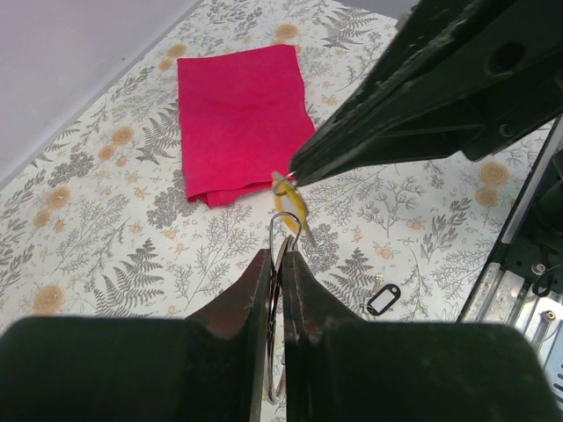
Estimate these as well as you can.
The red cloth @ <244, 122> is fixed in place; which horizontal direction should the black-framed key tag be shifted to reach it?
left

Up or down: where is the black-framed key tag in the image relative to the red cloth @ <244, 122>?
down

moving the gripper 500 millimetres forward: do the fingertips end up short of the red cloth @ <244, 122>? Write 1 for yes and 0 for no.
0

